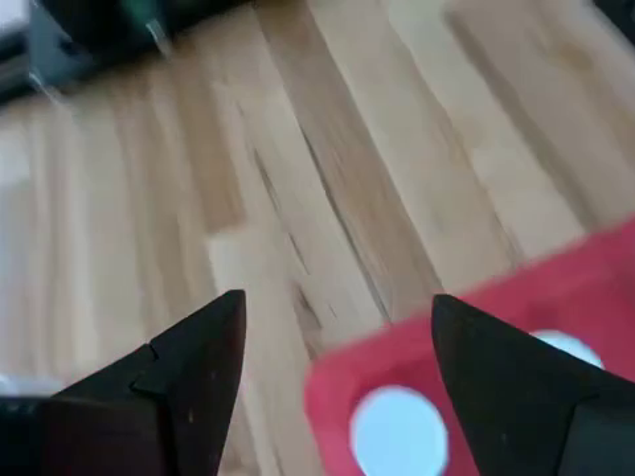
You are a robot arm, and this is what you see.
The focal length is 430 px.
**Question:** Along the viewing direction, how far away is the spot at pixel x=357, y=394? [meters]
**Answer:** Roughly 0.178 m.

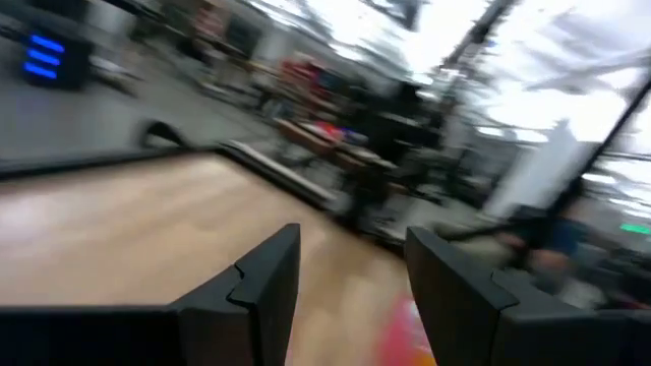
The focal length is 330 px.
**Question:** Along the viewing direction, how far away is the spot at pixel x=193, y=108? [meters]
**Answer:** Roughly 4.602 m.

